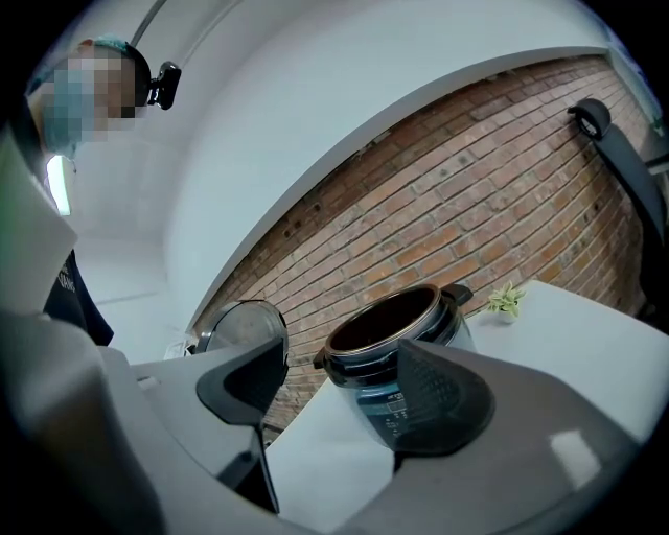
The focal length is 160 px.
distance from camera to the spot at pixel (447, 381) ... 4.9 centimeters
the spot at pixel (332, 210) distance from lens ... 59.8 centimeters
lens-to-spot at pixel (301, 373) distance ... 76.2 centimeters
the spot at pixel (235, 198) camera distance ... 66.4 centimeters
